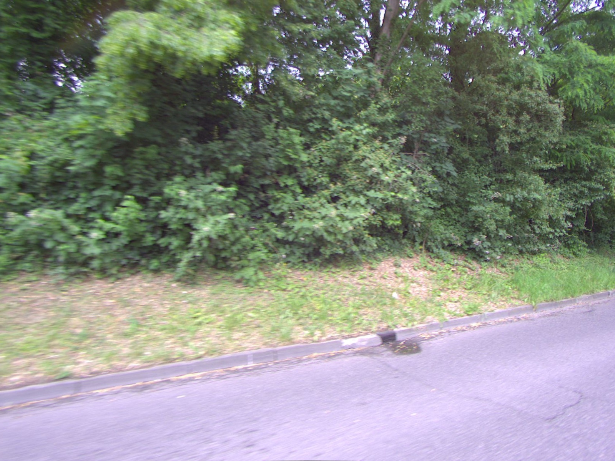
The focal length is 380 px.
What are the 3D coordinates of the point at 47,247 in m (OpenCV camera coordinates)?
(-3.32, 0.21, 4.88)

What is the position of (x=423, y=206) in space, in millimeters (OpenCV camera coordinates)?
(2677, -535, 8724)

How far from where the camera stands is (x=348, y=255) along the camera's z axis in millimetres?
8019

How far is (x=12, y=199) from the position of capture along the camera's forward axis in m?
4.84

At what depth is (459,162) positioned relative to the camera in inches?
429

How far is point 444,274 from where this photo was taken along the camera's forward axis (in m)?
8.47

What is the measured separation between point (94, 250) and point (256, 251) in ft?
8.92

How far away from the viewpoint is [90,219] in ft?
17.6

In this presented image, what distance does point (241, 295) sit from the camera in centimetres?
572

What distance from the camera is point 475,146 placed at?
34.8 feet

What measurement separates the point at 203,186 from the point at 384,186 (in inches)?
149

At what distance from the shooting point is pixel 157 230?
5.89 metres

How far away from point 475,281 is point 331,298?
3.91m

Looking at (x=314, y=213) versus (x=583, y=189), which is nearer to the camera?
(x=314, y=213)

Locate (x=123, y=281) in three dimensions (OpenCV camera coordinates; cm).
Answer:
(-263, 70, 546)

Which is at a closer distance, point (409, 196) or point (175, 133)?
point (175, 133)

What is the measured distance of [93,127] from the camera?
15.2ft

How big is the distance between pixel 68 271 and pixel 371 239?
18.5 feet

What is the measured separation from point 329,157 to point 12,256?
5.59 metres

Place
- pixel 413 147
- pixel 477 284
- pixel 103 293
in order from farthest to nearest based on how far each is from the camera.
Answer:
pixel 413 147 → pixel 477 284 → pixel 103 293

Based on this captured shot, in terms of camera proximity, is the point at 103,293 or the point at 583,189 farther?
the point at 583,189

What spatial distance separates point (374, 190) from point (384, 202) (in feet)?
1.45

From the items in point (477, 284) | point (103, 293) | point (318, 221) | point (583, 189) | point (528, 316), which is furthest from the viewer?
point (583, 189)
